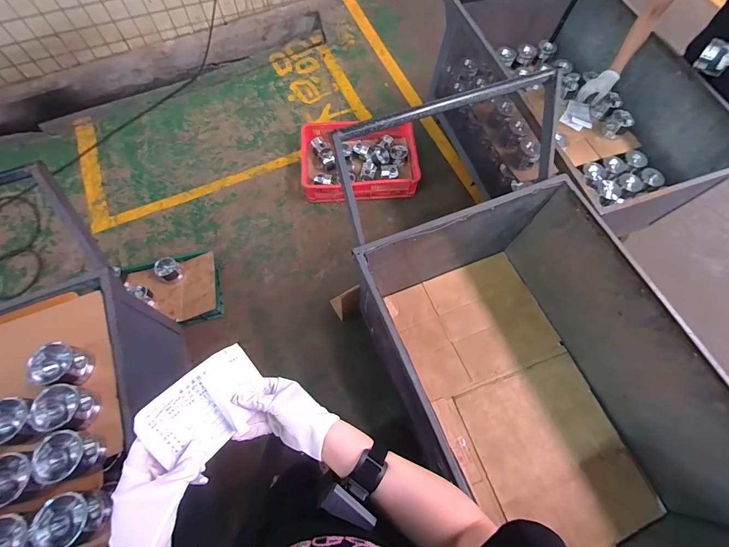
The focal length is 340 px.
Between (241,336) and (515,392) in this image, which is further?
(241,336)

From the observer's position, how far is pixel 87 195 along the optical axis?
1.790 metres

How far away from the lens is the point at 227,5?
7.024ft

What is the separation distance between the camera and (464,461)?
1119mm

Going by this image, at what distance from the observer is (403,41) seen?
7.427ft

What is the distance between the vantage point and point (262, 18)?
2279 mm

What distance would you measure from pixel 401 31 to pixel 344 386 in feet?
7.375

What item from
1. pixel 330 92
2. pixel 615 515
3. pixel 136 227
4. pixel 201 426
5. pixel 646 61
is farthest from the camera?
pixel 330 92

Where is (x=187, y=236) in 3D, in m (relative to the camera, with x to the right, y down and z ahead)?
(-0.927, -0.196, 1.757)

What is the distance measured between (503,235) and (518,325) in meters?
0.361

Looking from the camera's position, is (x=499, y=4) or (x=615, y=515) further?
(x=499, y=4)

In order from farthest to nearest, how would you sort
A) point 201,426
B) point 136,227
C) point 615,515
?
point 136,227 → point 615,515 → point 201,426

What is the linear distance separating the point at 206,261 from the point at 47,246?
0.842 m

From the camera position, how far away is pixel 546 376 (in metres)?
1.259

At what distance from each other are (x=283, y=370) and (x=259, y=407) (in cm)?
102.3

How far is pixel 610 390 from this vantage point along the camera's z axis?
117.3 centimetres

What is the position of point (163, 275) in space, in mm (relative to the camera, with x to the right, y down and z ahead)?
(-874, 8, 1463)

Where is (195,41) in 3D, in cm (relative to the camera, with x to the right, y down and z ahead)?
(-110.3, -151.8, 219.8)

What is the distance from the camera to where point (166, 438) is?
39.3 centimetres

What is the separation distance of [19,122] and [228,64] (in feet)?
4.105

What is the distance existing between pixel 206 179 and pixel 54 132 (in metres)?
0.968

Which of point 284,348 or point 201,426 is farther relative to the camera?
point 284,348

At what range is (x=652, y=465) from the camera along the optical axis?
3.606 ft
